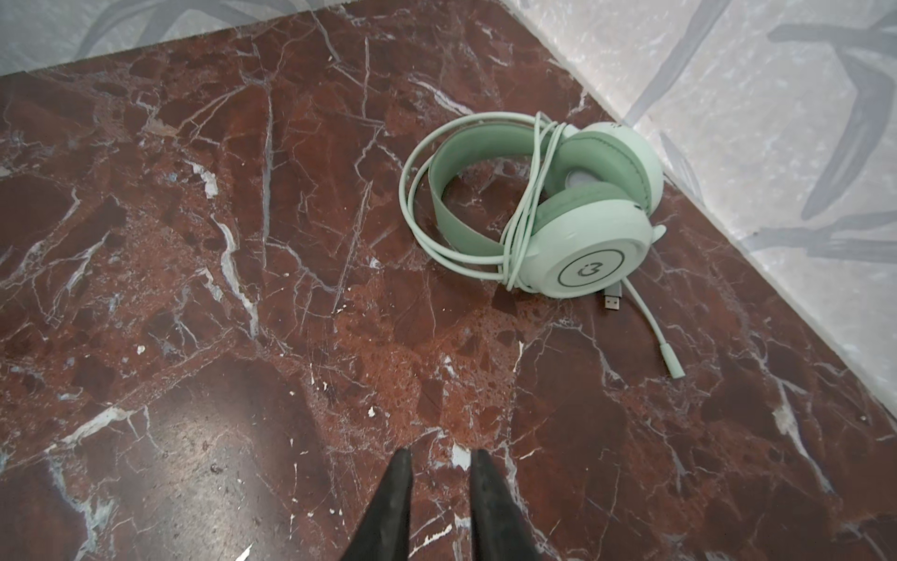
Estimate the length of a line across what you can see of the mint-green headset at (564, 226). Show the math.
Physical size ≈ 14.9 cm
Opposite edges: (533, 292), (615, 123)
Size in pixels = √((615 − 533)² + (292 − 123)²) = 188 px
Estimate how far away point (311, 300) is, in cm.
28.1
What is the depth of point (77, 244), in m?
0.280
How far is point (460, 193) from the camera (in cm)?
34.2
